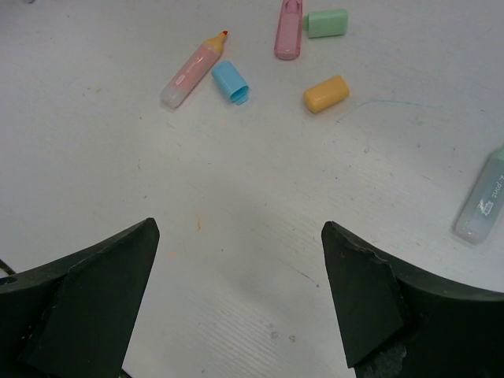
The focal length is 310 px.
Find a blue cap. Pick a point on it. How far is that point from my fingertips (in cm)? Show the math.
Where the fingertips would meet: pixel (239, 228), depth ≈ 14.9 cm
Blue cap: pixel (231, 81), depth ≈ 30.8 cm
Forward = object depth − fingertip depth = 30.8 − 14.9 = 15.9 cm
Right of the fingertips ≈ -1.5 cm
Down from the fingertips ≈ -12.9 cm
Straight-line distance = √(forward² + right² + down²) = √(15.9² + (-1.5)² + (-12.9)²) = 20.5 cm
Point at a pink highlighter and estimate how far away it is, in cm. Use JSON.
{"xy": [191, 69], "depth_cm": 32.3}
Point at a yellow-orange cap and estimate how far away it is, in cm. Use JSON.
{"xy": [326, 93], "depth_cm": 29.0}
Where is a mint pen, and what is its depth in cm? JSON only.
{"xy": [482, 201], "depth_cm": 25.4}
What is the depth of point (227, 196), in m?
0.296
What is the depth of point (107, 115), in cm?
33.9
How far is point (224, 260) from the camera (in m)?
0.281
